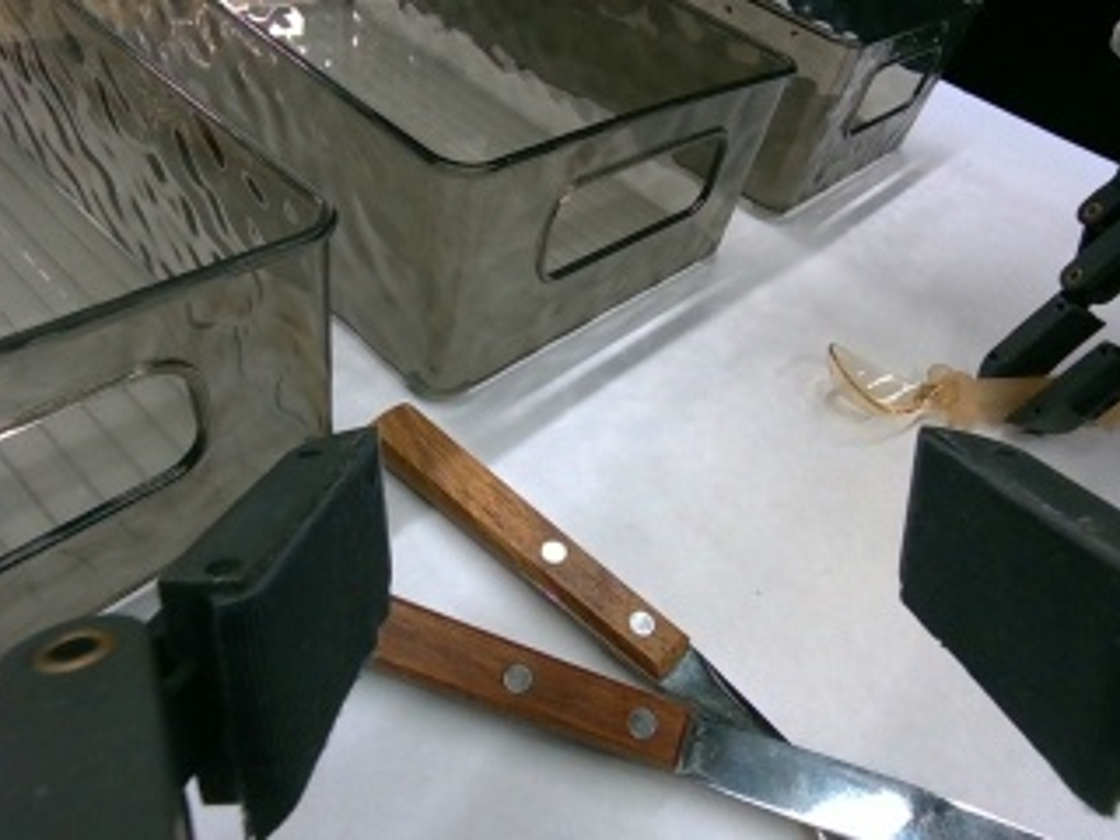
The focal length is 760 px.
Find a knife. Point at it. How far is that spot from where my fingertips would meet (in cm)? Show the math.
Where the fingertips would meet: pixel (652, 471), depth: about 11.4 cm
Knife: pixel (449, 656), depth: about 15.9 cm
Ahead = object depth - fingertip depth = 15.9 - 11.4 = 4.5 cm
Right of the fingertips: about -3.8 cm
Down from the fingertips: about 4.2 cm
Straight-line distance = sqrt(ahead^2 + right^2 + down^2) = sqrt(4.5^2 + (-3.8)^2 + 4.2^2) = 7.2 cm
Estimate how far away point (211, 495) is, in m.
0.163
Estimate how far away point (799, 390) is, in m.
0.260
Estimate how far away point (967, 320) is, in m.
0.315
